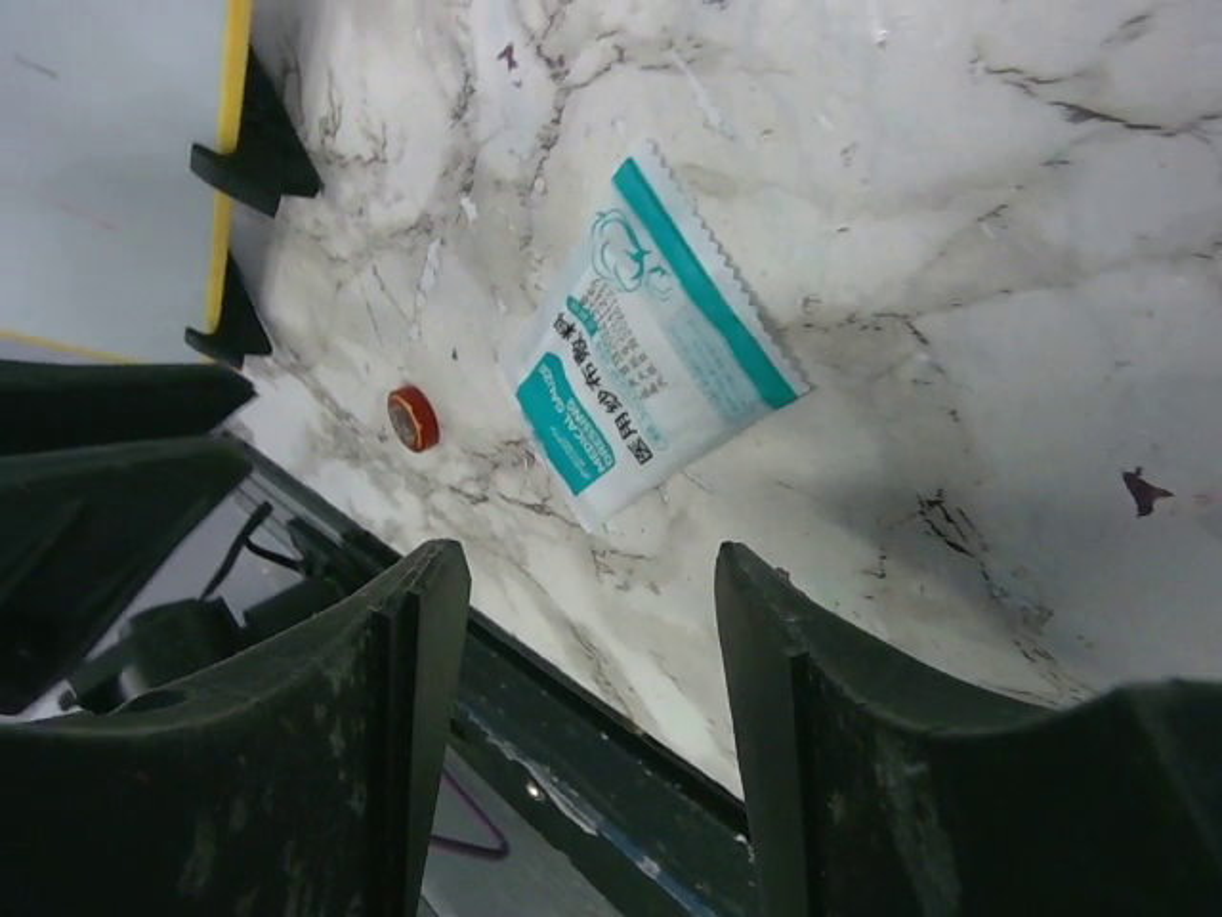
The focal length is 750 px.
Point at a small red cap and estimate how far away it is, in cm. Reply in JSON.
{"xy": [411, 419], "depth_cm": 28.4}
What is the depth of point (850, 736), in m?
0.062
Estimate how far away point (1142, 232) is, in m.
0.094
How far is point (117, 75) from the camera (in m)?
0.228
